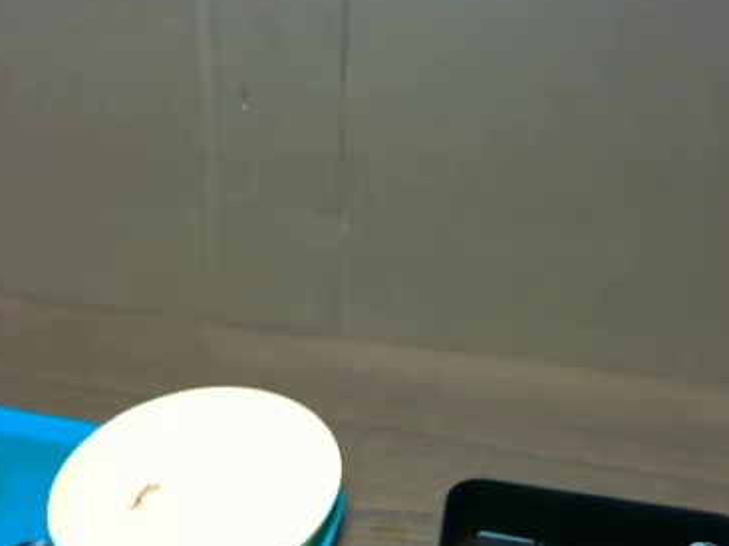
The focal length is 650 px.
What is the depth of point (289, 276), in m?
0.684
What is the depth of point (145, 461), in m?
0.461
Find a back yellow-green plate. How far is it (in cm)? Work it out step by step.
Location: (197, 491)
Edge pixels: (50, 495), (338, 495)
Apparent size = 338 − 50 = 288 px
True size ≈ 18.5 cm
Distance from the camera = focal length × true size / apparent size = 650 × 18.5 / 288 = 41.8 cm
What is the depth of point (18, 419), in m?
0.510
